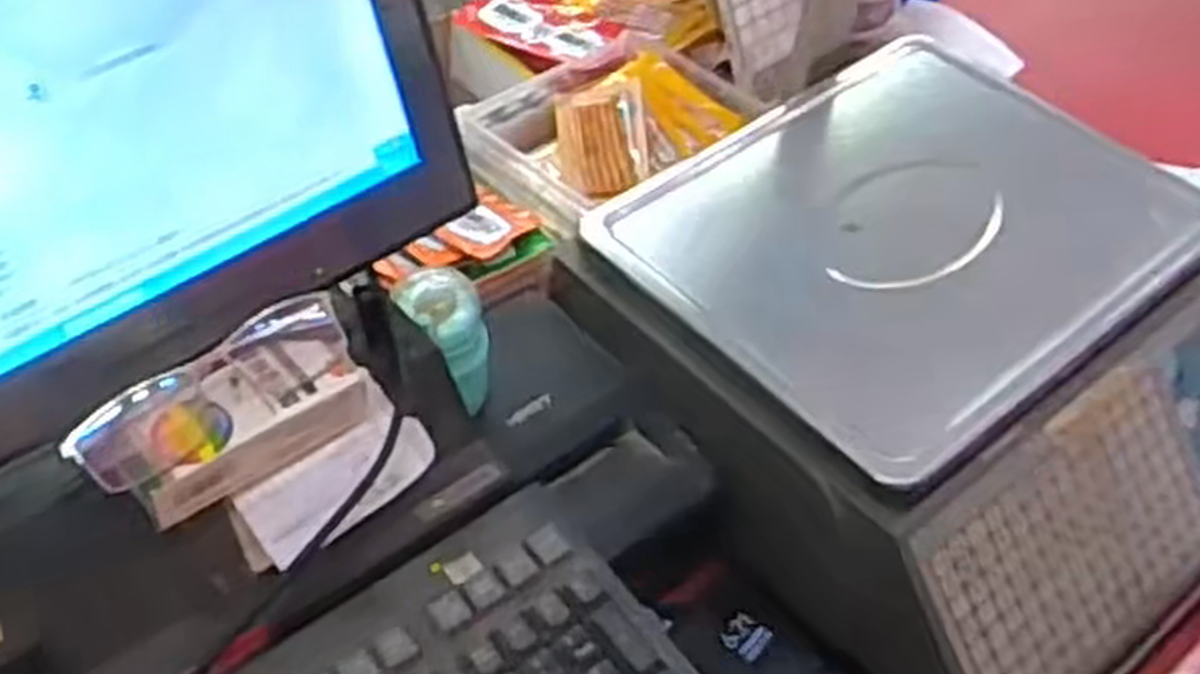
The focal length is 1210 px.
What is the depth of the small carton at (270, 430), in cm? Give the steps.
Endpoints: (137, 494), (368, 371)
Physical size ≈ 11.3 cm
Apparent size = sqrt((368 - 137)^2 + (494 - 371)^2) = 262 px
Depth = focal length * physical size / apparent size = 1210 * 11.3 / 262 = 52.2 cm
